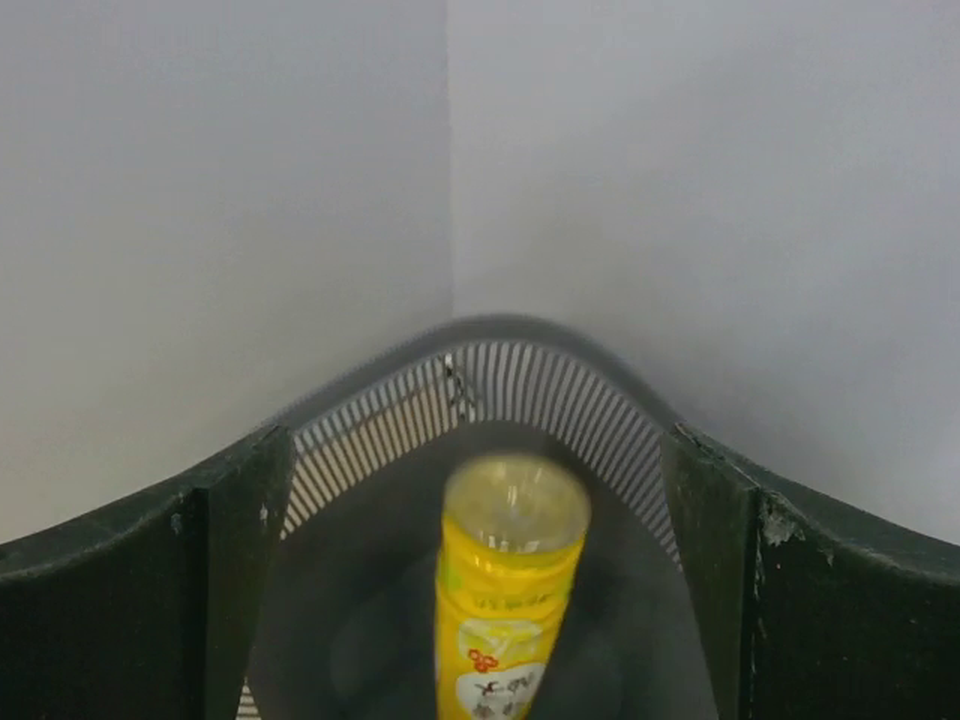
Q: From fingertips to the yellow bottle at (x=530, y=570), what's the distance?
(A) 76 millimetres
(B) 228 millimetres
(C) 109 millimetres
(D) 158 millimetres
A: D
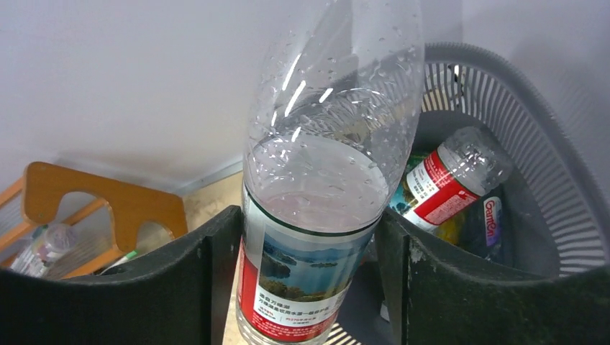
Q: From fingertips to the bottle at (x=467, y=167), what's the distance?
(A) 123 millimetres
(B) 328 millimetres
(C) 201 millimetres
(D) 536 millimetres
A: C
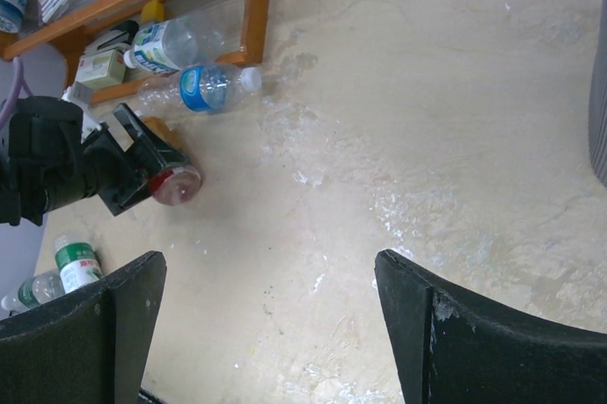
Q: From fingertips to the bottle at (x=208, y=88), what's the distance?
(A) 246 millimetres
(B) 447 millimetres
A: B
